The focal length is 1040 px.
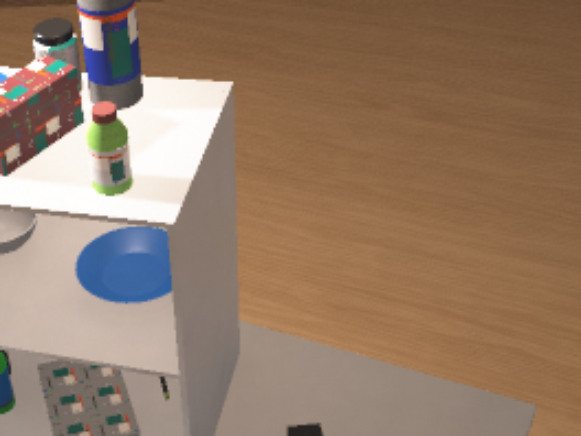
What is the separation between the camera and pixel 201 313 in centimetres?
146.9

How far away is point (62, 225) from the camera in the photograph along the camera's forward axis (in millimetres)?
1669

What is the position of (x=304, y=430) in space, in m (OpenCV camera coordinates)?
(0.022, 0.320, 1.594)

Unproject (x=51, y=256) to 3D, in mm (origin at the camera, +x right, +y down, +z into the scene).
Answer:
(-372, 58, 1609)

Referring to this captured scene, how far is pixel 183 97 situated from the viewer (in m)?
1.47

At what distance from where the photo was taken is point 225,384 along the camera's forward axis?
1732 millimetres

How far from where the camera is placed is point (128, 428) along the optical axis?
1.66 m

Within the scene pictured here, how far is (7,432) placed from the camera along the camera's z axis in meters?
1.66

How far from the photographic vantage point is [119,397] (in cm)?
170.7

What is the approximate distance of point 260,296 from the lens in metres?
2.93

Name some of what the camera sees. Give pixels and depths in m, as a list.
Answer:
- book (86, 408): 1.685 m

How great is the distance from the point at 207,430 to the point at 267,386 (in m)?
0.18
